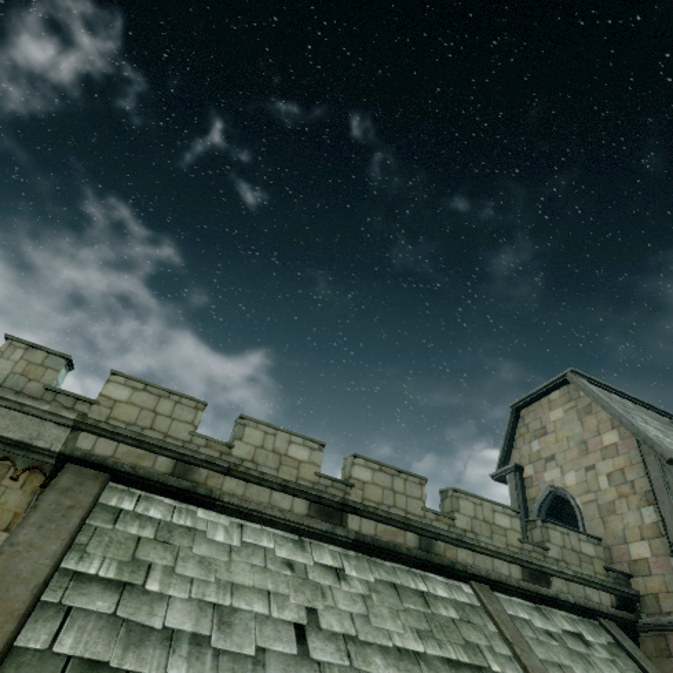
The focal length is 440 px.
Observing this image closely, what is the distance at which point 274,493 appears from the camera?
30.9 ft

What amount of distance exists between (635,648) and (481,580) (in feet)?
14.0

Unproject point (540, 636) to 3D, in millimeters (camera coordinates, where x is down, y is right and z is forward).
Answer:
(6837, 4552, 9646)

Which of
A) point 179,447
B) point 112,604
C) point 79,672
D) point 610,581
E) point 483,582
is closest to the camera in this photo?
point 79,672

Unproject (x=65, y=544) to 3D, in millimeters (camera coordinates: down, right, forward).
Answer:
(3216, -4138, 6267)

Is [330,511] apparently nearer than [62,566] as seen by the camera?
No

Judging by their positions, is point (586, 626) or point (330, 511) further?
point (586, 626)

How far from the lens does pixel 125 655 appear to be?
5200 millimetres

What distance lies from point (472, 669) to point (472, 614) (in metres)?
1.70

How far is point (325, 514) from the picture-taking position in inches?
381

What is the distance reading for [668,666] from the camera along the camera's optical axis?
10.9 meters

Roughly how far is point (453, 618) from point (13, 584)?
8027 millimetres

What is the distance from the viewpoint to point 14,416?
8066 mm

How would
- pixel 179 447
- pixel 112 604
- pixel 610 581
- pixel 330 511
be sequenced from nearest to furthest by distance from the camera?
pixel 112 604 < pixel 179 447 < pixel 330 511 < pixel 610 581

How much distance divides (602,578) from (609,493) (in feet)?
10.1

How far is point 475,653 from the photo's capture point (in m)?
8.16

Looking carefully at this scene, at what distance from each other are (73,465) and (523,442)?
16751mm

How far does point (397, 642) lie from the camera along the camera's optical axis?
7534 mm

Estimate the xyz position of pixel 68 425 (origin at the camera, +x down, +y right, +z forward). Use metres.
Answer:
(1.84, -5.31, 8.31)

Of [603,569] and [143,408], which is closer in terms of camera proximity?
[143,408]

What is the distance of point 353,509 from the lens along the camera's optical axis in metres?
9.95

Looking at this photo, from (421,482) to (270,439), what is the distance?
13.7 feet

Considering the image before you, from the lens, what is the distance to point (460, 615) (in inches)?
358
